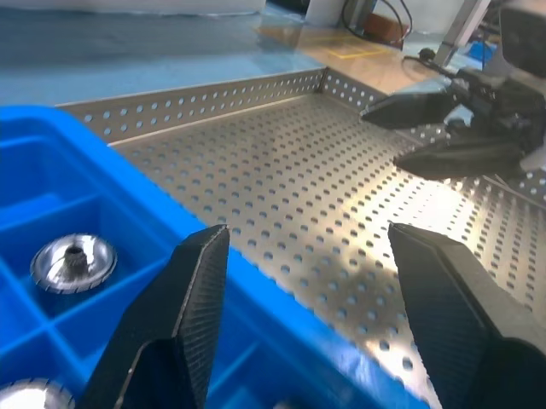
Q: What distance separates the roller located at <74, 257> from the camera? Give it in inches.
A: 6.0 inches.
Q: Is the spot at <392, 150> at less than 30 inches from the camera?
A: Yep.
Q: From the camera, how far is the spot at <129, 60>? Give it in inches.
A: 16.6 inches.
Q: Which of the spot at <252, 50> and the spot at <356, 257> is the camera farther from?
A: The spot at <252, 50>.
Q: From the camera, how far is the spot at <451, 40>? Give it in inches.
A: 32.8 inches.
